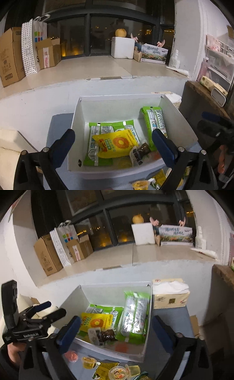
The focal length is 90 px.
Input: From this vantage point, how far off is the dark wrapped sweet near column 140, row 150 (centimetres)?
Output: 21.5
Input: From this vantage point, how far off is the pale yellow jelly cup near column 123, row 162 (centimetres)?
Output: 19.4
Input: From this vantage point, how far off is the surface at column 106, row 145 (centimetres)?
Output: 21.6
